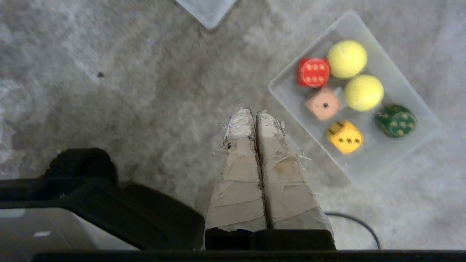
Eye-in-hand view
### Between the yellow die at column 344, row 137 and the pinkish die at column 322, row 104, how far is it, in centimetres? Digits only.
7.4

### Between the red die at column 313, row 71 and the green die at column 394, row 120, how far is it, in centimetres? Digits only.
17.5

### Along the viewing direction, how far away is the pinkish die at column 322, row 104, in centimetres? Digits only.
41.4

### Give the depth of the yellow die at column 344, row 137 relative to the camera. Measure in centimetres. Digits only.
42.6

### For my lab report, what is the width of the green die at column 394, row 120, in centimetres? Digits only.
6.4

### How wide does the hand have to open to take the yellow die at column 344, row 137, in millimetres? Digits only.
65

